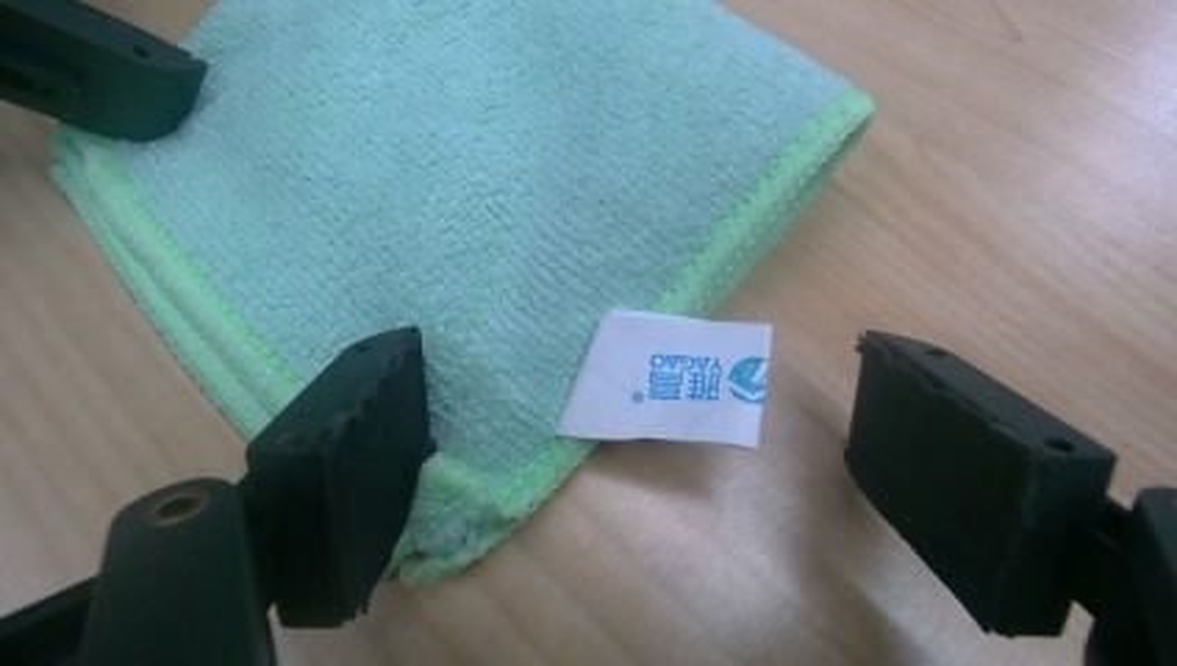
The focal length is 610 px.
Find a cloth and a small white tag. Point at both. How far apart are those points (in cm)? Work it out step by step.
Cloth: pixel (478, 170), depth ≈ 10.5 cm
Small white tag: pixel (673, 381), depth ≈ 9.7 cm
Difference in the image plane ≈ 4.9 cm
Depth difference = 10.5 - 9.7 = 0.8 cm
Straight-line distance = √(difference in the image plane² + depth difference²) = √(4.9² + 0.8²) = 5.0 cm
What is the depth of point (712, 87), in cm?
10.2
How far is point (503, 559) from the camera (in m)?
0.098
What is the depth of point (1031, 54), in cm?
15.1
